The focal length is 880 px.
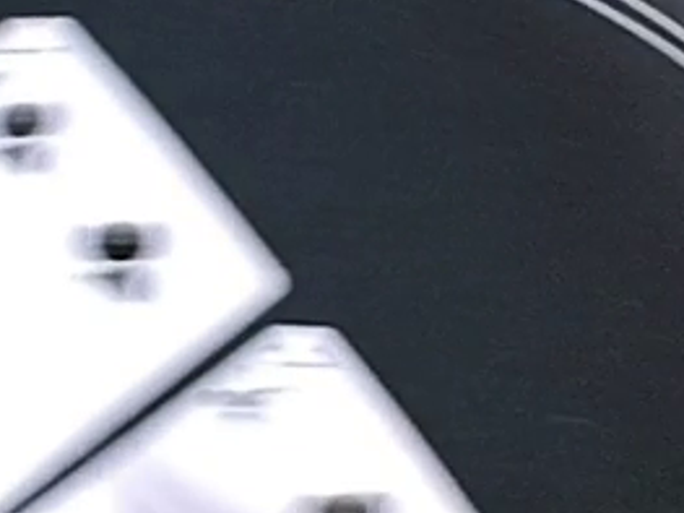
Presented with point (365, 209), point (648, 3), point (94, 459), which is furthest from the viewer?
point (648, 3)

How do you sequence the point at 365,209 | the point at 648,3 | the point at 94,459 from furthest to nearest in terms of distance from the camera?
the point at 648,3 > the point at 365,209 > the point at 94,459

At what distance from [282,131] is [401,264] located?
0.098 ft

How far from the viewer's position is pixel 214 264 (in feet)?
0.458

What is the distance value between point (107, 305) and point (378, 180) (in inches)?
1.97

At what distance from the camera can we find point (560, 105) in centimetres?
16.3

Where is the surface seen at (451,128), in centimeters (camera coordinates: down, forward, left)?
(-2.3, 15.6, -2.0)

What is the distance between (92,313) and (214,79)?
45 millimetres

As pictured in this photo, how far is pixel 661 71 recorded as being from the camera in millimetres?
172

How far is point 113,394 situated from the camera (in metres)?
0.131

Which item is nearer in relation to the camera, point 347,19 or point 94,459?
point 94,459

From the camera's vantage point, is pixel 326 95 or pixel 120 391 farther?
pixel 326 95

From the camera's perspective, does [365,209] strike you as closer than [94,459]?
No

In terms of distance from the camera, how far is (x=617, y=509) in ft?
0.481

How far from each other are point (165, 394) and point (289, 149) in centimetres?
4.6

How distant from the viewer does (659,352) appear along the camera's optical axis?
0.511 ft

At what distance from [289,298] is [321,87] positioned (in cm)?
3.8

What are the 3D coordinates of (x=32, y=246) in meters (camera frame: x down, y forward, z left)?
(-0.002, 0.133, 0.049)

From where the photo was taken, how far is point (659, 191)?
16.4 cm

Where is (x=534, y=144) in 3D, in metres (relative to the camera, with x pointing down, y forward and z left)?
(-0.020, 0.160, -0.036)

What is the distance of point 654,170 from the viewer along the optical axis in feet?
0.542

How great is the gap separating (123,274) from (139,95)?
0.031 meters

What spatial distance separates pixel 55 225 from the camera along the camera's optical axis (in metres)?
0.135
